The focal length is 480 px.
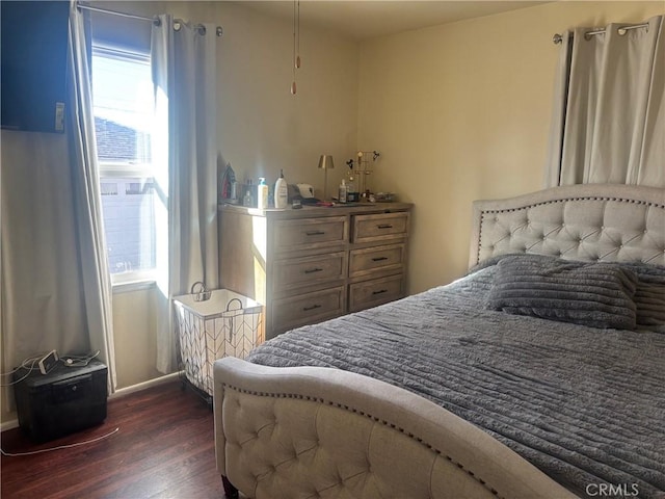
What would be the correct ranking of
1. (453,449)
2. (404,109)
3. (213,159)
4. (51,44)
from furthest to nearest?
(404,109) > (213,159) > (51,44) > (453,449)

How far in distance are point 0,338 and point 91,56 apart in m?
1.49

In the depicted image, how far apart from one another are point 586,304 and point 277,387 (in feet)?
4.67

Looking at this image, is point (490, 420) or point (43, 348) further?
point (43, 348)

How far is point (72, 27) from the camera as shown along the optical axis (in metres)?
2.34

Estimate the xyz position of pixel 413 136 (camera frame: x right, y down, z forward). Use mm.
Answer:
(602, -843, 3568)

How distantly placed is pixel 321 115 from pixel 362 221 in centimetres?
99

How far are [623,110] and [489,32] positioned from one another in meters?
1.00

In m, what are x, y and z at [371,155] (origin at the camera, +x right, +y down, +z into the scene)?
(0.31, -0.76, 3.86)

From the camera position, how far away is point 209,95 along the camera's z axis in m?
2.88

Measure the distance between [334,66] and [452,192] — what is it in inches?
52.9

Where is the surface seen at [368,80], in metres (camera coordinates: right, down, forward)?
(0.29, -1.35, 3.82)

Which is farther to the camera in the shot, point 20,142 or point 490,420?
point 20,142

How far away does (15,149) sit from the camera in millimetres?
2312

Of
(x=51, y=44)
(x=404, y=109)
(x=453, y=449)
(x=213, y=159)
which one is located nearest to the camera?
(x=453, y=449)

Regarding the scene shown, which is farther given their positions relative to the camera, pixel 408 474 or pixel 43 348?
pixel 43 348

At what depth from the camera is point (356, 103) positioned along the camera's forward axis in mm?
3900

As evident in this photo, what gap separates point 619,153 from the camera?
2615 mm

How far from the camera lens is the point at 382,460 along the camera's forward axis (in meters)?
1.24

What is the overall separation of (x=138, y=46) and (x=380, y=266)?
6.73 feet

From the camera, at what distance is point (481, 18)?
3.13 m

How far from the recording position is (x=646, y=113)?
2.47m

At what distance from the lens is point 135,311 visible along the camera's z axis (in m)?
2.85
